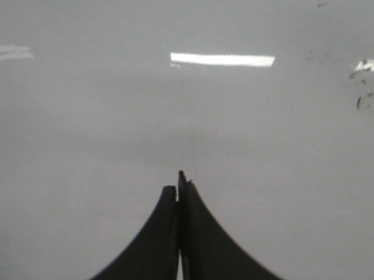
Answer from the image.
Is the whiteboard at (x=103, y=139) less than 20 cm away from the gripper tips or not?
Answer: no
